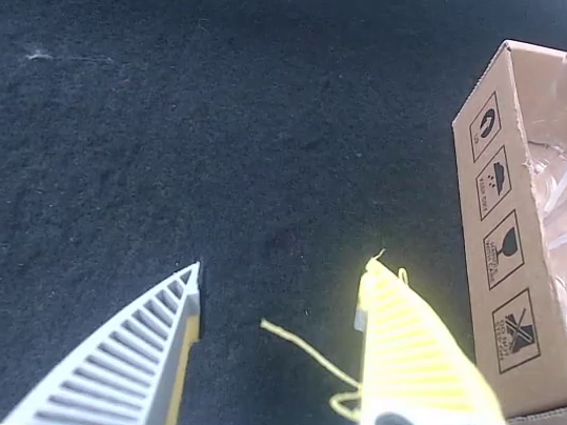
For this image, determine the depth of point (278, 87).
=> 25.1 cm.
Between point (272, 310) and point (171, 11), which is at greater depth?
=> Point (171, 11).
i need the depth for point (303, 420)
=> 16.1 cm.
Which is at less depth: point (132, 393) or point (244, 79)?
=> Point (132, 393).
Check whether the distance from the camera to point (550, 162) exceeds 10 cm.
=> Yes.
